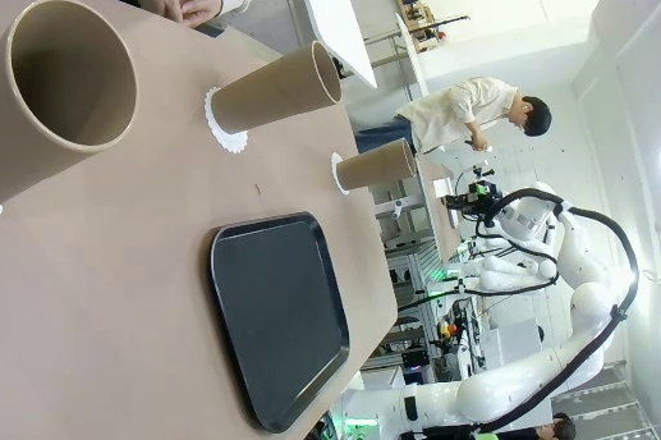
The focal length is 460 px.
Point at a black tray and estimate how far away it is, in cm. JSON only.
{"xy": [274, 283], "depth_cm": 63.7}
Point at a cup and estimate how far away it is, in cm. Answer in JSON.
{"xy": [49, 100], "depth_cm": 22.7}
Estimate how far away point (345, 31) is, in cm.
139.0
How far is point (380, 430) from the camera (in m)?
1.064
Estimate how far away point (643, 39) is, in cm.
286.0
